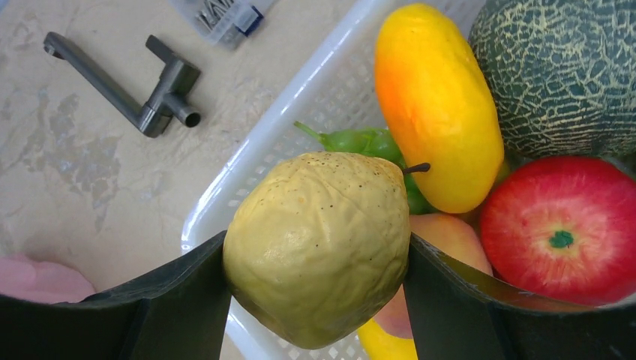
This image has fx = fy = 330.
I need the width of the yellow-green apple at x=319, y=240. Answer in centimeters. ~7.8 centimeters.
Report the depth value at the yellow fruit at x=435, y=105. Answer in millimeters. ~155 millimeters.
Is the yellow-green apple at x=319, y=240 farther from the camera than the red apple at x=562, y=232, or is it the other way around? The red apple.
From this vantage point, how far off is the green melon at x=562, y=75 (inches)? ~5.7 inches.
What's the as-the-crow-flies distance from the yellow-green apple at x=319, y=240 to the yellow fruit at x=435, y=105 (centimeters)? ~9.4 centimeters.
